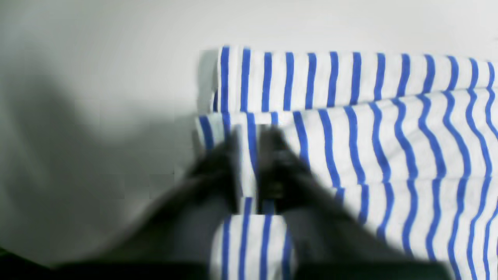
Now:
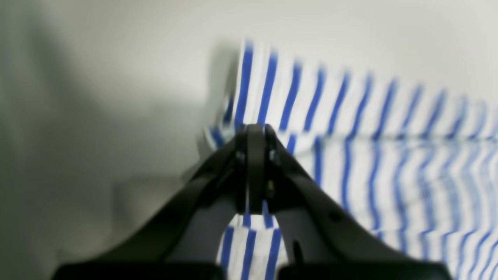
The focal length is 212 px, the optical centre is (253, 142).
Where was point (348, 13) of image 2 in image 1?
out of view
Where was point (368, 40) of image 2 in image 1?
out of view
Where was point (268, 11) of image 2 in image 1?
out of view
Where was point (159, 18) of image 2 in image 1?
out of view
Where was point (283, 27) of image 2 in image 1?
out of view
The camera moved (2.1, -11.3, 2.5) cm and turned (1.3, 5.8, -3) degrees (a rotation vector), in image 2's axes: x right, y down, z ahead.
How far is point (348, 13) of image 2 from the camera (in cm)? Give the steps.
Same point in image 1: out of view, so can't triangulate
Depth by eye ≈ 15.5 cm
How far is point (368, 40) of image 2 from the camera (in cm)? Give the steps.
Same point in image 1: out of view, so can't triangulate
Depth by eye ≈ 15.4 cm
